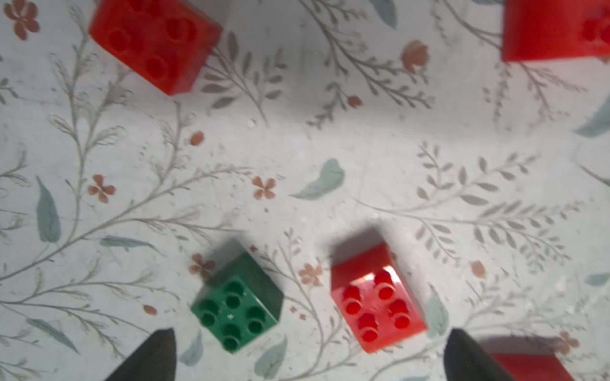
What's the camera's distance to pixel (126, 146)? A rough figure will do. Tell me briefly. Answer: 16 centimetres, roughly.
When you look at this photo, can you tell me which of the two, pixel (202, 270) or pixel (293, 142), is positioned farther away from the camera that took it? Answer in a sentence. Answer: It's pixel (202, 270).
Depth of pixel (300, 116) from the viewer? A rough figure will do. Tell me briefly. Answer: 15 centimetres.
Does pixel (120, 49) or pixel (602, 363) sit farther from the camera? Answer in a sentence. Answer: I'd go with pixel (602, 363).
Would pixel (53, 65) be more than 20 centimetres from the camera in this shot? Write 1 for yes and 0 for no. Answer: 0
